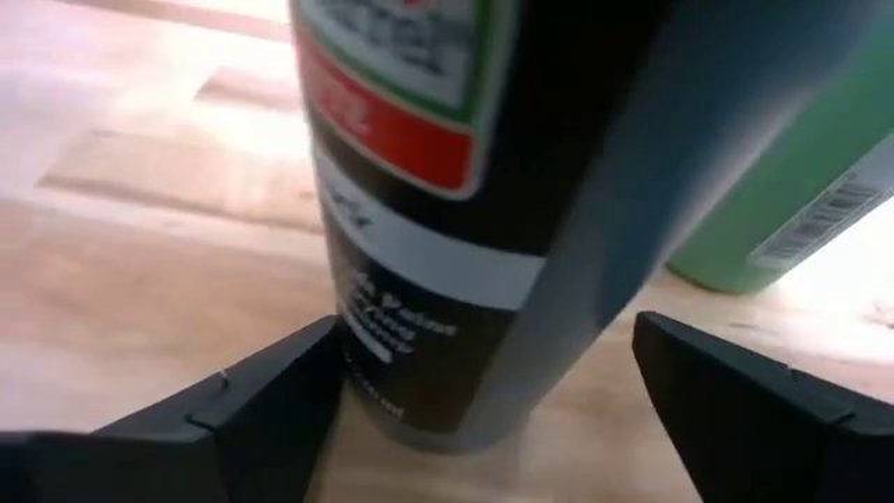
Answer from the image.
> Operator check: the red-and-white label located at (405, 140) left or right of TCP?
Left.
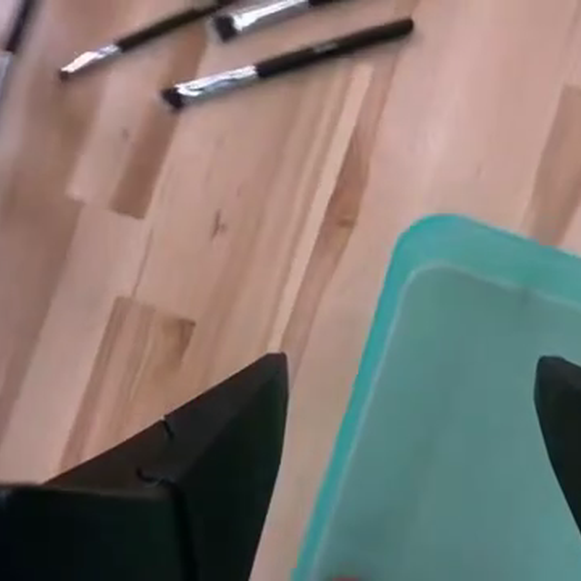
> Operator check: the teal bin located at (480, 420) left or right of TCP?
Right.
